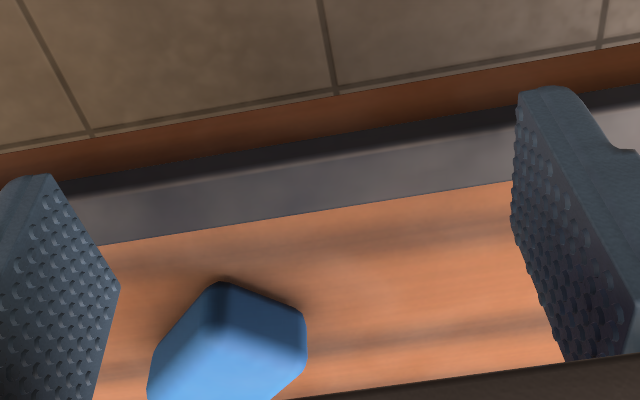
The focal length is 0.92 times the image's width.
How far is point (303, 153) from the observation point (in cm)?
15.6

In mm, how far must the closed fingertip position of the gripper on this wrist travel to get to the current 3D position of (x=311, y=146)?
30

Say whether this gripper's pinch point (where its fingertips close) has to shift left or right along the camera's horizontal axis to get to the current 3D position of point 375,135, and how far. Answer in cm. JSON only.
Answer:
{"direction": "right", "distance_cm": 2.0}

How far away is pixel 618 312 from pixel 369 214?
0.098 m

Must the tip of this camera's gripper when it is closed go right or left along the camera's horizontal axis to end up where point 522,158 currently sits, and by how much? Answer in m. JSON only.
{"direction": "right", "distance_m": 0.046}

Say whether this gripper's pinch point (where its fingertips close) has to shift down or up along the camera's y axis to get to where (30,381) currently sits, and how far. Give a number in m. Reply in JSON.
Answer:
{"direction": "down", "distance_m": 0.032}

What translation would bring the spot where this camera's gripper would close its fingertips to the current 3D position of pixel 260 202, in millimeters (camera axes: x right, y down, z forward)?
(-11, 1, 32)

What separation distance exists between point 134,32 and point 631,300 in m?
0.976

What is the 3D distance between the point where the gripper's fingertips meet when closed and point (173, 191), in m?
0.044

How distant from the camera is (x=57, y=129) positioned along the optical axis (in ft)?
3.500

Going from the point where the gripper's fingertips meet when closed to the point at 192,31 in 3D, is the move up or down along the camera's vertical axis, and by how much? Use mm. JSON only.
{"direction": "up", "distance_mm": 270}

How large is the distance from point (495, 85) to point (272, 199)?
77 mm

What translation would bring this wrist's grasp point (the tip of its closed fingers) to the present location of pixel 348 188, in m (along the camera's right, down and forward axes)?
(0.013, -0.003, 0.030)

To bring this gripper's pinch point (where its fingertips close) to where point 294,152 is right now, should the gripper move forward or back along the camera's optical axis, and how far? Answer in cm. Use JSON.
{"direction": "forward", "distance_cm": 2.6}

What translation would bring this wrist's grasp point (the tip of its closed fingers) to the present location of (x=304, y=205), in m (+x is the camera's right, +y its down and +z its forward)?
(0.001, 0.002, 0.034)

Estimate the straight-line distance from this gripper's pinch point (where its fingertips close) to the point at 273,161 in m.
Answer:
0.028

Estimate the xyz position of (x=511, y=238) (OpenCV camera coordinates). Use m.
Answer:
(0.060, 0.012, 0.185)

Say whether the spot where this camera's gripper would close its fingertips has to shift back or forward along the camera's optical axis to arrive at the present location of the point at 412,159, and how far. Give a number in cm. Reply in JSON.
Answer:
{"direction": "forward", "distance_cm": 2.4}

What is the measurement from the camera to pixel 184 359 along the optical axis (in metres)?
0.180

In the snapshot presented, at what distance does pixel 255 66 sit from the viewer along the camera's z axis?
3.281 ft
